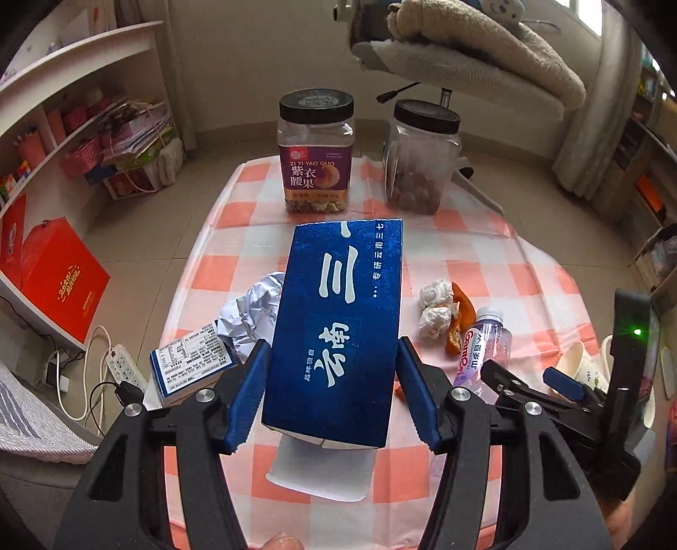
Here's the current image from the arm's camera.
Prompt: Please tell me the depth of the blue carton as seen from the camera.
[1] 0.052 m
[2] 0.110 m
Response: 2

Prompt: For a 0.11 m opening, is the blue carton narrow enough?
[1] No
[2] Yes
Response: 2

